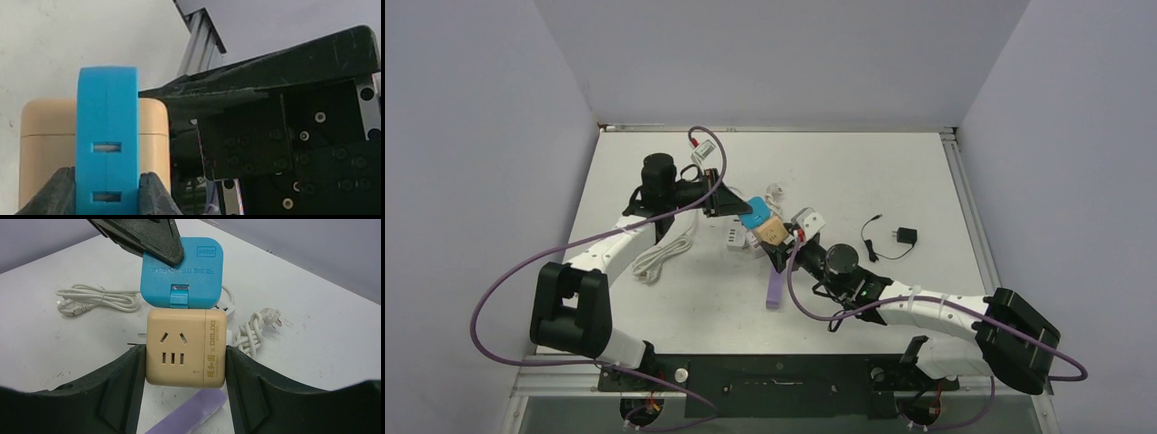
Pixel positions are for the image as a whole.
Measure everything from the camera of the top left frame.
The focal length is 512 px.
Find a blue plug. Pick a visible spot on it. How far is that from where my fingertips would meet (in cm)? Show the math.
Where the fingertips would meet: pixel (109, 180), depth ≈ 14.9 cm
Blue plug: pixel (106, 139), depth ≈ 13.0 cm
Forward = object depth - fingertip depth = 13.0 - 14.9 = -1.9 cm
Right of the fingertips ≈ 0.0 cm
Down from the fingertips ≈ -1.2 cm
Total distance = √(forward² + right² + down²) = √((-1.9)² + 0.0² + (-1.2)²) = 2.2 cm
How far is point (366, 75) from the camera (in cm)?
23.6
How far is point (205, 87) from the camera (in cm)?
23.3
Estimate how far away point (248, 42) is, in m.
0.870
